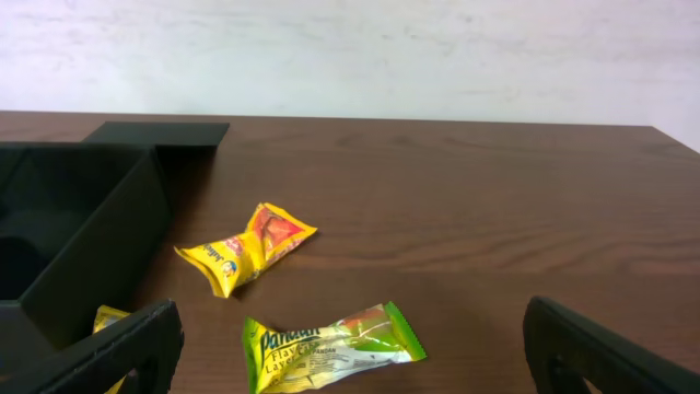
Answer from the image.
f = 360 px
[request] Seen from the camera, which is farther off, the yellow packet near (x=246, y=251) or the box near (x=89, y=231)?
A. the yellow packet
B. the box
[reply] A.
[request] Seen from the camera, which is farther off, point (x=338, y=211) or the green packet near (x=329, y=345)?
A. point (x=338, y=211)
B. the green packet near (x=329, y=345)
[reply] A.
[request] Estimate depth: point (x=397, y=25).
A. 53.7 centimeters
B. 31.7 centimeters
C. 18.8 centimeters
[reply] A.
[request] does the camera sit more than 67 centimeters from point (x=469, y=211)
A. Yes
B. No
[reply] B.
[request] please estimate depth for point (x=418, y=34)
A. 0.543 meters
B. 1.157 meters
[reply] A.
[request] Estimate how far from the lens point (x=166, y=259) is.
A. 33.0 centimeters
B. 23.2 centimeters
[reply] A.
